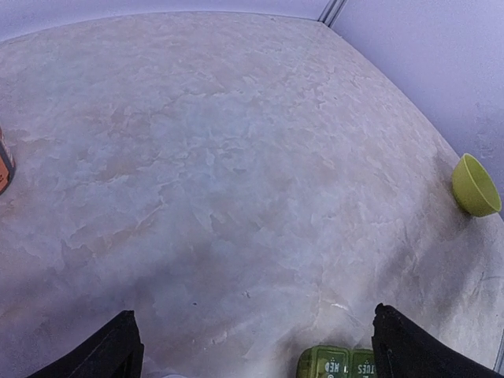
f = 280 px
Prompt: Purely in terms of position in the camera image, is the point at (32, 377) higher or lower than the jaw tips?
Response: lower

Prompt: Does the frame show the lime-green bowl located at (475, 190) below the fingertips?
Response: no

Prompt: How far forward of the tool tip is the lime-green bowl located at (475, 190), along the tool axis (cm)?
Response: 22.1 cm

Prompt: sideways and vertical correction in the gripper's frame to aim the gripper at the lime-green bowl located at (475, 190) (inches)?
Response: 12.8 in to the right, 2.2 in down

